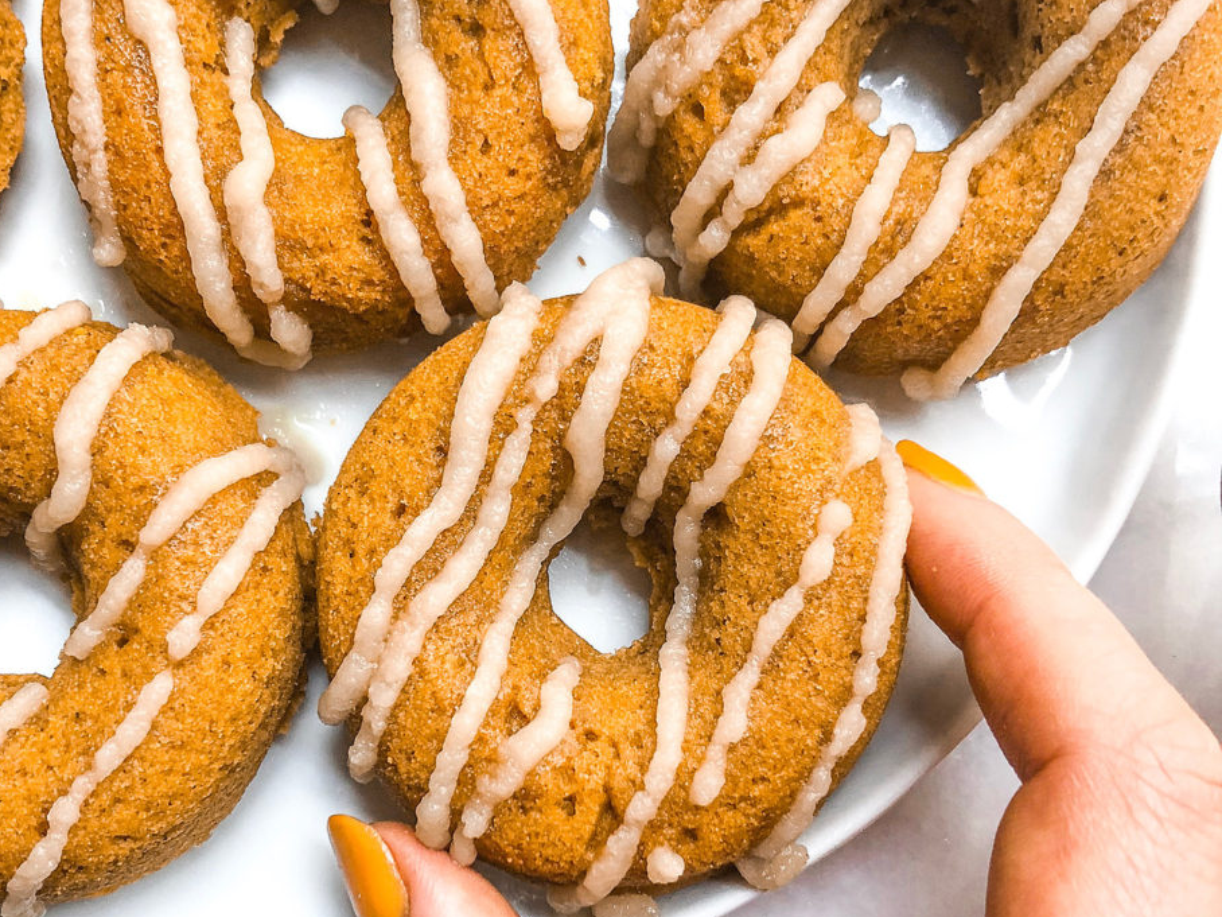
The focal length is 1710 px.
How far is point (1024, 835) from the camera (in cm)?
19.5
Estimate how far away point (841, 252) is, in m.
0.21
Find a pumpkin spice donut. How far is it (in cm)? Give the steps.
Position in the image: (715, 563)
Endpoints: (567, 905), (660, 271)
Size in the image = sqrt((660 - 567)^2 + (905 - 271)^2) = 641 px
True size ≈ 7.8 cm
Distance = focal length * true size / size in the image = 1710 * 7.8 / 641 = 20.8 cm
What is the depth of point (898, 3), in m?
0.22
